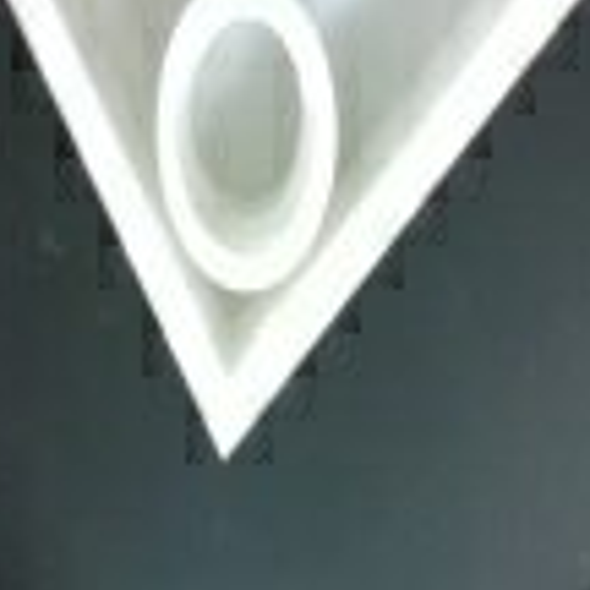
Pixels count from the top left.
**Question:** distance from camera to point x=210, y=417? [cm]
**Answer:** 15.8 centimeters

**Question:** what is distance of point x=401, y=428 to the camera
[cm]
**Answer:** 19.3 centimeters

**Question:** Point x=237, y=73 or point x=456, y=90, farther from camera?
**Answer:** point x=237, y=73

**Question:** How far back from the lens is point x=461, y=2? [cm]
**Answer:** 18.1 centimeters

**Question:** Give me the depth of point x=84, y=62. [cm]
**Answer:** 15.3 centimeters

